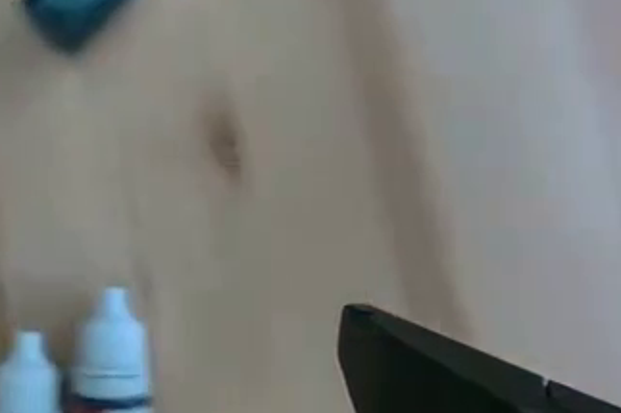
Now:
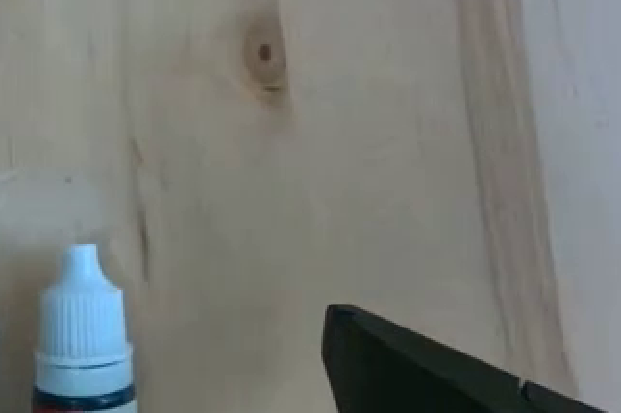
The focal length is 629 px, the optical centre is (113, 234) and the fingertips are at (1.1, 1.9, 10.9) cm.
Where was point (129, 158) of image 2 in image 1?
[129, 220]
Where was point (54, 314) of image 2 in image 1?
[92, 338]
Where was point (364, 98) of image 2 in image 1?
[303, 169]
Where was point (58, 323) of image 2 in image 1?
[95, 346]
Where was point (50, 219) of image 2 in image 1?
[77, 267]
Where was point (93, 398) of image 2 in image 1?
[123, 400]
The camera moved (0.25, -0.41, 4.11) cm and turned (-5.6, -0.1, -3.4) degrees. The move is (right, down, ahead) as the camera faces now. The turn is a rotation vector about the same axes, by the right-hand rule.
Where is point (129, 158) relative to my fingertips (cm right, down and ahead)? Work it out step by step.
Same point in image 1: (129, 220)
Lens distortion: small
Corrected for the turn = (129, 220) rotated by (5.6, 0.1, 3.4) degrees = (133, 159)
Shift in x = 133 - 129 = 4 px, too small to triangulate
Estimated depth ≈ 12.0 cm
Right of the camera = (x - centre x) × depth / focal length = (129 - 113) × 12.0 / 629 = 0.3 cm
Down from the camera = (y - centre y) × depth / focal length = (158 - 234) × 12.0 / 629 = -1.4 cm
Offset = (right, down, depth) - fingertips = (0.3, -1.4, 12.0) - (1.1, 1.9, 10.9) = (-0.8, -3.3, 1.1) cm
Between the fingers? no
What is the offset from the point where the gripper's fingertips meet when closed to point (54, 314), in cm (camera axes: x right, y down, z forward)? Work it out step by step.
Same point in image 1: (92, 338)
Lens distortion: small
Corrected for the turn = (92, 338) rotated by (5.6, 0.1, 3.4) degrees = (89, 274)
Shift in y = 274 - 314 = -40 px
Pixels from centre = 274 - 234 = 40 px
Depth = (focal length × move down - pixels from centre × move ahead) / shift = (629 × (-0.41) - 40 × 4.11) / (-40) = (-257.89 - 164.4) / (-40) = -422.29 / (-40) = 10.6 cm
Right of the camera = (x - centre x) × depth / focal length = (54 - 113) × 10.6 / 629 = -1.0 cm
Down from the camera = (y - centre y) × depth / focal length = (314 - 234) × 10.6 / 629 = 1.3 cm
Offset = (right, down, depth) - fingertips = (-1.0, 1.3, 10.6) - (1.1, 1.9, 10.9) = (-2.1, -0.6, -0.3) cm
Between the fingers? maybe
